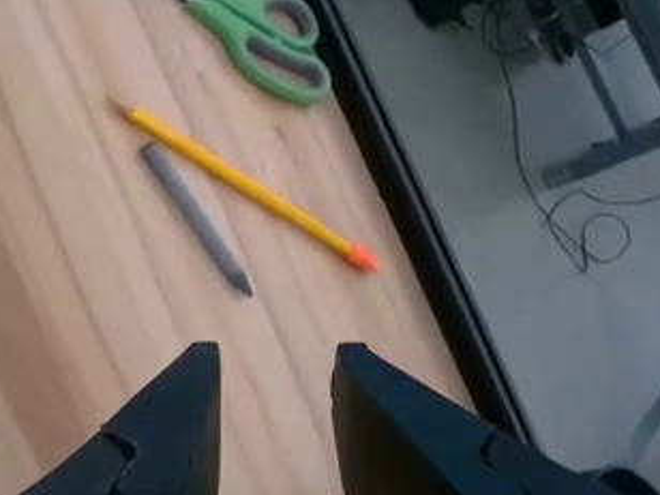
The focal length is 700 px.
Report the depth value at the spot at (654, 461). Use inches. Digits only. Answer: 102.6
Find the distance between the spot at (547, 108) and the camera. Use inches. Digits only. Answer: 114.4
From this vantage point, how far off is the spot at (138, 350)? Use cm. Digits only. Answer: 29.0
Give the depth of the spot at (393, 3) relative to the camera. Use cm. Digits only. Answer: 234.1
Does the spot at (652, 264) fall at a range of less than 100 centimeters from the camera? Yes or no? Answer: no
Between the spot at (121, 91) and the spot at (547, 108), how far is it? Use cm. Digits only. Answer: 278.4
